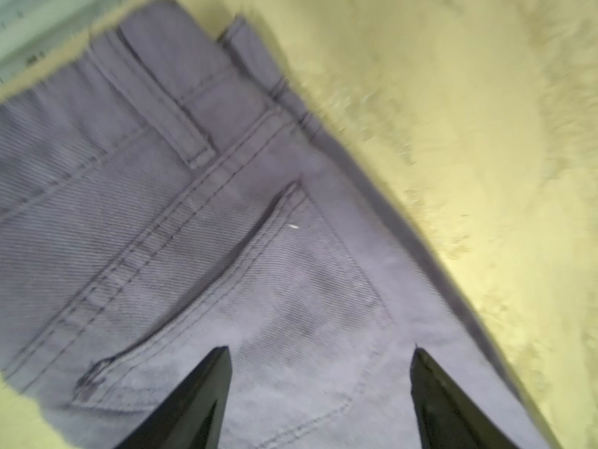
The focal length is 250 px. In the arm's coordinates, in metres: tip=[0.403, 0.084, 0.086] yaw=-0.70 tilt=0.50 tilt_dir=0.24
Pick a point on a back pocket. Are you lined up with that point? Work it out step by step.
Back pocket: at (296, 298)
Going straight down, the gripper lands at: (291, 311)
Offset right in the picture ≈ 0.003 m
Offset up in the picture ≈ 0.008 m
Picture right, in the arm's axes = (cos(yaw), sin(yaw)) = (cos(-0.70), sin(-0.70)) = (0.765, -0.644)
Picture up, in the arm's axes = (-sin(yaw), cos(yaw)) = (0.644, 0.765)
Move = offset right · picture right + offset up · picture up = 0.003 · (0.765, -0.644) + 0.008 · (0.644, 0.765) = (0.007, 0.004) m
Target = tip + move = (0.403, 0.084) + (0.007, 0.004) = (0.410, 0.088) m
Length of the move = √(0.007² + 0.004²) = 0.008 m
Lined up (within 0.02 m)? 0.008 < 0.02, so yes
